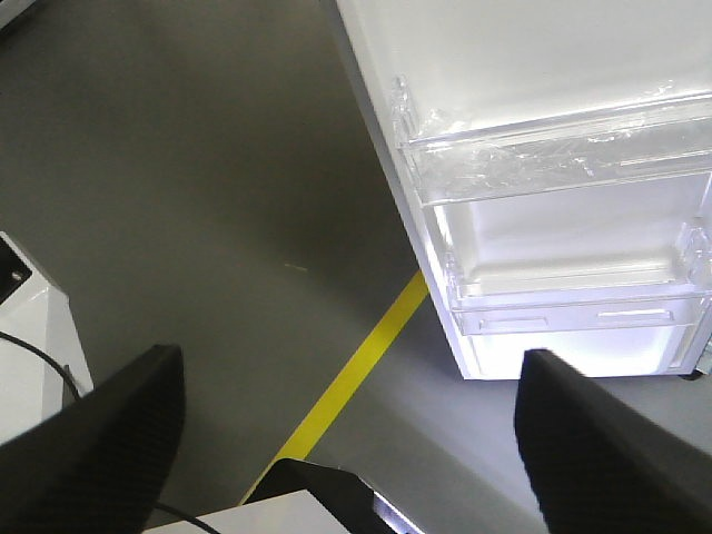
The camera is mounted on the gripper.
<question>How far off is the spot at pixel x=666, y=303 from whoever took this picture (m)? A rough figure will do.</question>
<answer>~0.62 m</answer>
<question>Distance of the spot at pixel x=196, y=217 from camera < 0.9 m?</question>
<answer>nope</answer>
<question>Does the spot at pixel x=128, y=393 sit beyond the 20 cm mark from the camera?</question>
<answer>nope</answer>
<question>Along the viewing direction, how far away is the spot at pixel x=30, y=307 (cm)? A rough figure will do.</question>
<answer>~55 cm</answer>
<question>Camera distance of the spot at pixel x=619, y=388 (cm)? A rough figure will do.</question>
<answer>~97 cm</answer>
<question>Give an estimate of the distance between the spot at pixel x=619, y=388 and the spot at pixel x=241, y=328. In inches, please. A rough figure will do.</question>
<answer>~31 in</answer>
